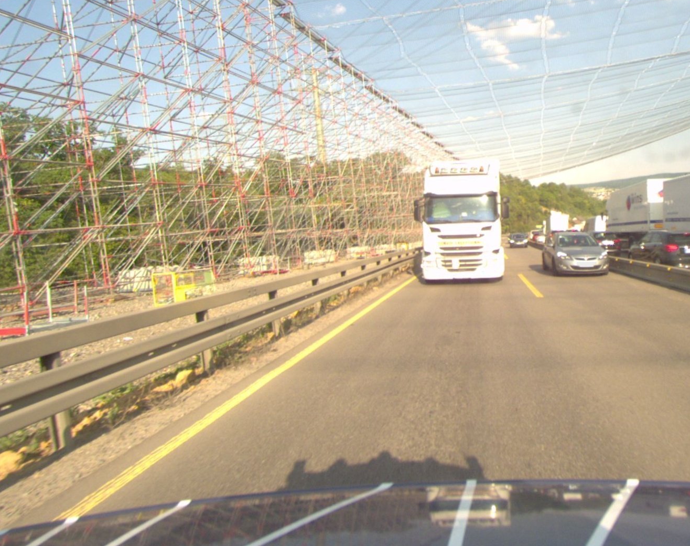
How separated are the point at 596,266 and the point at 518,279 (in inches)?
106

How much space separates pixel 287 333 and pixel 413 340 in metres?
2.60

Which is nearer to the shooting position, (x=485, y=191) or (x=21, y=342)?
(x=21, y=342)

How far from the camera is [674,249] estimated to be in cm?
1192

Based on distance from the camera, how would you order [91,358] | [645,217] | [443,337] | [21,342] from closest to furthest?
[91,358]
[443,337]
[21,342]
[645,217]

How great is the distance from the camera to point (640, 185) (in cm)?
2201

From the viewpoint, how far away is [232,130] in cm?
2453

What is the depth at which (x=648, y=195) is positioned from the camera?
20970mm

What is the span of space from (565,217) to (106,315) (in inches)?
2567

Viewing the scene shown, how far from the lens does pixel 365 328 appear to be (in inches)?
352

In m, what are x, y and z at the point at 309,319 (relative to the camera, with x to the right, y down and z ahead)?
(-0.60, 0.95, 10.51)

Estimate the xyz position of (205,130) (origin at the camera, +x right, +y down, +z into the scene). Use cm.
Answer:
(-700, -772, 2814)

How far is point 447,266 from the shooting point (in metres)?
13.6

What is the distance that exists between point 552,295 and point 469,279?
2775 millimetres

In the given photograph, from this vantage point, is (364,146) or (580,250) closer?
(580,250)

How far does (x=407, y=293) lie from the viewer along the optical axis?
527 inches

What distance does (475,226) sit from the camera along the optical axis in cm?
1434

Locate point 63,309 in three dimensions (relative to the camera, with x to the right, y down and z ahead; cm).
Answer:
(-725, 91, 1562)

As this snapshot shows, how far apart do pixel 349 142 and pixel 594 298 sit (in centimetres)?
3908

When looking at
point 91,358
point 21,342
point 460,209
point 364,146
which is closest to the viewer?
point 91,358

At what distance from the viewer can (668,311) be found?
8.04 m

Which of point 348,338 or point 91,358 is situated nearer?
point 91,358

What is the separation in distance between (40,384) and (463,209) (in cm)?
1302
